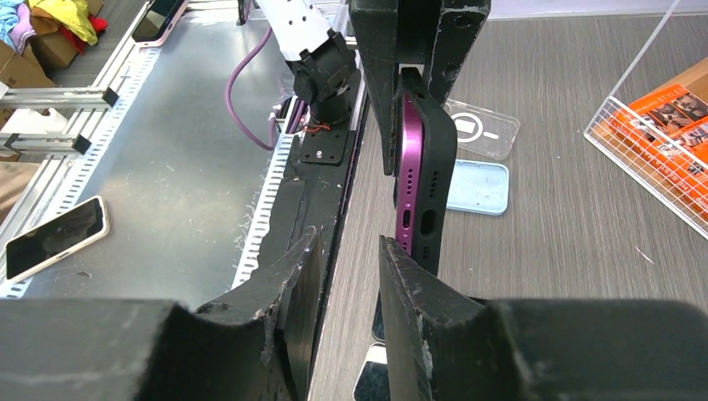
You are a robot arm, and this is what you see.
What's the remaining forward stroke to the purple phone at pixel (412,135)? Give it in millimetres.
20 millimetres
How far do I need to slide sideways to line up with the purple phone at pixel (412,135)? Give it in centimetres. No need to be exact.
2 centimetres to the right
